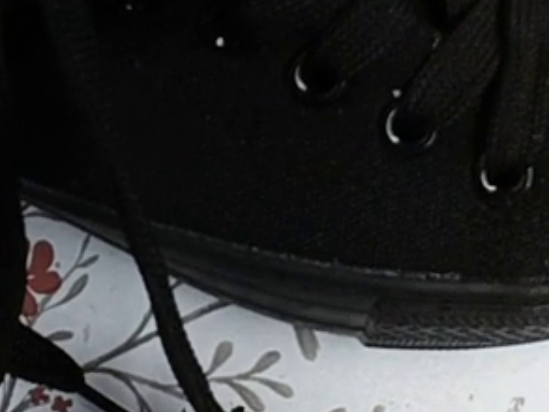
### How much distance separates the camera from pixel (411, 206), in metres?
I'd say 0.095 metres.

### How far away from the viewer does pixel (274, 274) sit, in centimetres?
It's about 9.9 centimetres away.

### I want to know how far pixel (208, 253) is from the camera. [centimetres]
Estimated at 9.8 centimetres.

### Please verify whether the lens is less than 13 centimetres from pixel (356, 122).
Yes.

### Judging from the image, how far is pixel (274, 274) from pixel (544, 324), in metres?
Just about 0.047 metres.

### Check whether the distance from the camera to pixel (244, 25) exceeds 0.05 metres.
Yes.

